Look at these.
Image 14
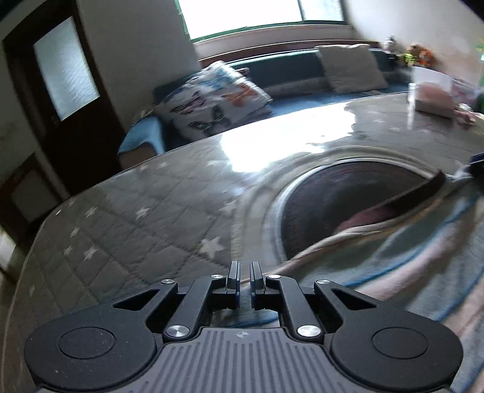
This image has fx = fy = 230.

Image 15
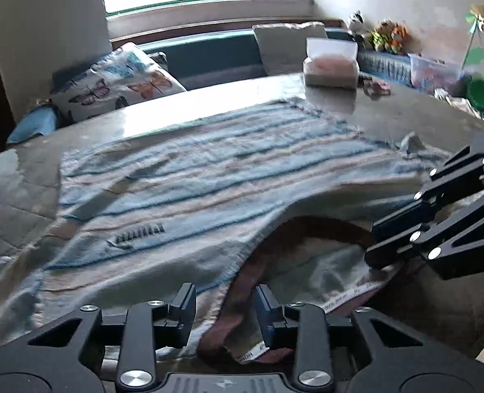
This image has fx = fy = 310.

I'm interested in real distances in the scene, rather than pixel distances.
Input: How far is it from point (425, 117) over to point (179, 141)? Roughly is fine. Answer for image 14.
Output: 125 cm.
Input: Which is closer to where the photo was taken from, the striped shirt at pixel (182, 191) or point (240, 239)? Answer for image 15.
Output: Point (240, 239).
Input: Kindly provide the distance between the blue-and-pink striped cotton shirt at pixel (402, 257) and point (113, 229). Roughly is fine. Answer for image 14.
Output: 36 cm.
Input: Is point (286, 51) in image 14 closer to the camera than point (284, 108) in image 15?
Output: No.
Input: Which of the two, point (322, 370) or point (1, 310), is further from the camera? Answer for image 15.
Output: Point (1, 310).
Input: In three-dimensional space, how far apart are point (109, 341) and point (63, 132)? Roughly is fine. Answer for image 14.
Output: 239 cm.
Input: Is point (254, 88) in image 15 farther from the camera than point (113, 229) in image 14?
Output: Yes.
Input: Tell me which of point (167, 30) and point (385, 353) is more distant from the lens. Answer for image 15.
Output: Point (167, 30).
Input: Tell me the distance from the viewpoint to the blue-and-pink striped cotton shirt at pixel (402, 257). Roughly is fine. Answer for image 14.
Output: 16 cm.
